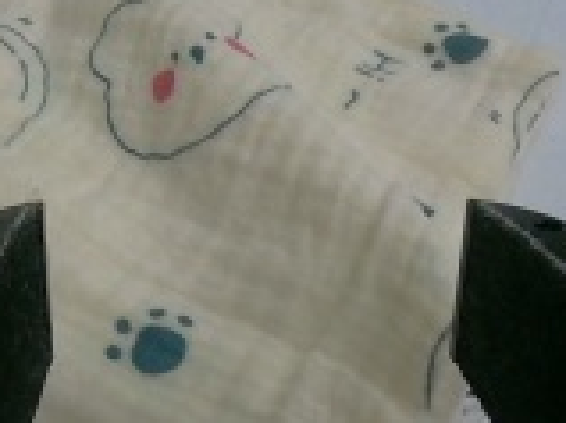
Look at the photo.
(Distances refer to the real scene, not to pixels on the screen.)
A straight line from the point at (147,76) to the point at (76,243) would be 51 mm long.
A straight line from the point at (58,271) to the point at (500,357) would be 93 mm long.
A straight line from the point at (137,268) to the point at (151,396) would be 29 mm long.
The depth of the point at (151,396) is 141 mm.
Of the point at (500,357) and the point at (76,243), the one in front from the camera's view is the point at (500,357).
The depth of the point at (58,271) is 154 mm.
